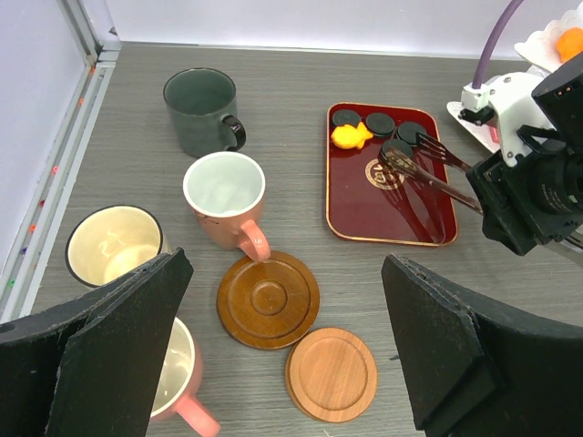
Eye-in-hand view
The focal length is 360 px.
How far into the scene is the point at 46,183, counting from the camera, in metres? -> 0.501m.
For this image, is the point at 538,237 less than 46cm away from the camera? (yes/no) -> Yes.
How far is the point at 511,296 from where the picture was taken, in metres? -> 0.425m.
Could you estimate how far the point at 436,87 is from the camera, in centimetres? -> 61.5cm.
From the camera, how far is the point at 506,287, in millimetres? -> 431mm.
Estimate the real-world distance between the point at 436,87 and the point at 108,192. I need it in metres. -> 0.547m.
